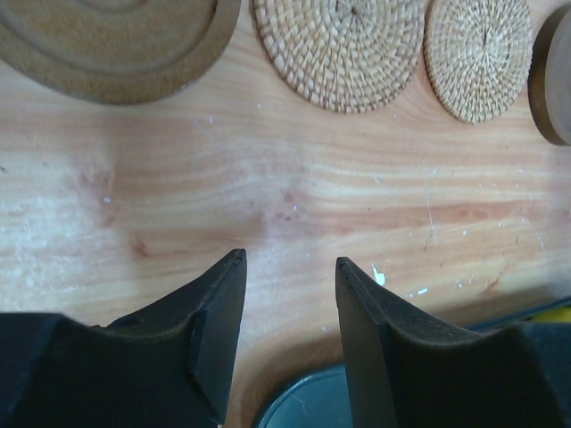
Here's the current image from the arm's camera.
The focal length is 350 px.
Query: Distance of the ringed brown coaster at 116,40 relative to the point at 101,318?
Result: 4.7 inches
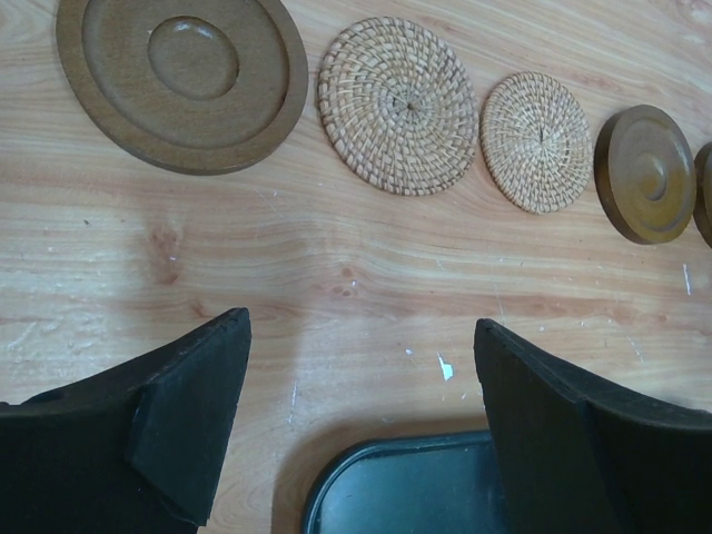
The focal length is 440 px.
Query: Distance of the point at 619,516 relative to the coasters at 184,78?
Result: 8.9 inches
